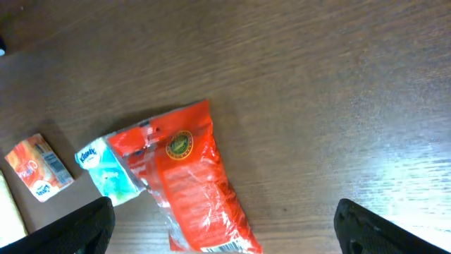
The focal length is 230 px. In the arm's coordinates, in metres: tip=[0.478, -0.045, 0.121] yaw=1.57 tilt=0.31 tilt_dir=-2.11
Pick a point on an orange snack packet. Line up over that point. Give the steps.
Orange snack packet: at (35, 162)
Where the gripper would land: (260, 128)
Error right in the picture ≈ -0.270 m
Error up in the picture ≈ -0.059 m
Picture right, in the arm's axes = (cos(yaw), sin(yaw)) = (cos(1.57), sin(1.57)) = (0.001, 1.000)
Picture up, in the arm's axes = (-sin(yaw), cos(yaw)) = (-1.000, 0.001)
Move = error right × picture right + error up × picture up = -0.270 × (0.001, 1.000) + (-0.059) × (-1.000, 0.001) = (0.059, -0.270) m
New position = tip + move = (0.478, -0.045) + (0.059, -0.270) = (0.537, -0.315) m
Distance to move = √(0.059² + (-0.270)²) = 0.276 m
Lined up before the move (within 0.02 m)? 0.276 ≥ 0.02, so no
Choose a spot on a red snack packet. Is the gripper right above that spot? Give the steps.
Red snack packet: at (166, 147)
Where the gripper would land: (260, 128)
Error right in the picture ≈ -0.084 m
Error up in the picture ≈ -0.018 m
Picture right, in the arm's axes = (cos(yaw), sin(yaw)) = (cos(1.57), sin(1.57)) = (0.001, 1.000)
Picture up, in the arm's axes = (-sin(yaw), cos(yaw)) = (-1.000, 0.001)
Move = error right × picture right + error up × picture up = -0.084 × (0.001, 1.000) + (-0.018) × (-1.000, 0.001) = (0.018, -0.084) m
New position = tip + move = (0.478, -0.045) + (0.018, -0.084) = (0.496, -0.129) m
Distance to move = √(0.018² + (-0.084)²) = 0.086 m
Lined up (within 0.02 m)? 0.086 ≥ 0.02, so no
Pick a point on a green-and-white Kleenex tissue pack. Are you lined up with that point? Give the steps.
Green-and-white Kleenex tissue pack: at (118, 184)
Where the gripper would land: (260, 128)
Error right in the picture ≈ -0.143 m
Error up in the picture ≈ -0.065 m
Picture right, in the arm's axes = (cos(yaw), sin(yaw)) = (cos(1.57), sin(1.57)) = (0.001, 1.000)
Picture up, in the arm's axes = (-sin(yaw), cos(yaw)) = (-1.000, 0.001)
Move = error right × picture right + error up × picture up = -0.143 × (0.001, 1.000) + (-0.065) × (-1.000, 0.001) = (0.065, -0.143) m
New position = tip + move = (0.478, -0.045) + (0.065, -0.143) = (0.543, -0.188) m
Distance to move = √(0.065² + (-0.143)²) = 0.157 m
Lined up (within 0.02 m)? 0.157 ≥ 0.02, so no
